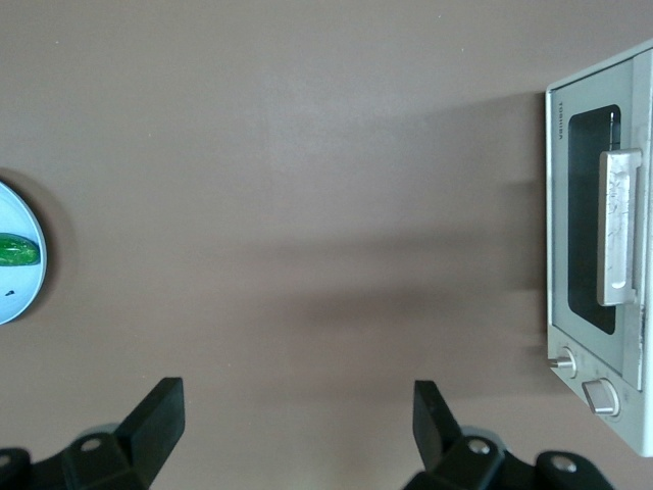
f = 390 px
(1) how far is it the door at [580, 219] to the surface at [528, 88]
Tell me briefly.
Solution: The door at [580, 219] and the surface at [528, 88] are 184 millimetres apart.
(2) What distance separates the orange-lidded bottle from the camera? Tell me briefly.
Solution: I can't find the orange-lidded bottle in this picture.
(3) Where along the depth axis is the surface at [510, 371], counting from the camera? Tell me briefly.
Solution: The surface at [510, 371] lies at roughly 561 millimetres from the camera.
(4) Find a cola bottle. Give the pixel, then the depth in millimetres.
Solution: This image doesn't seem to have a cola bottle in it.
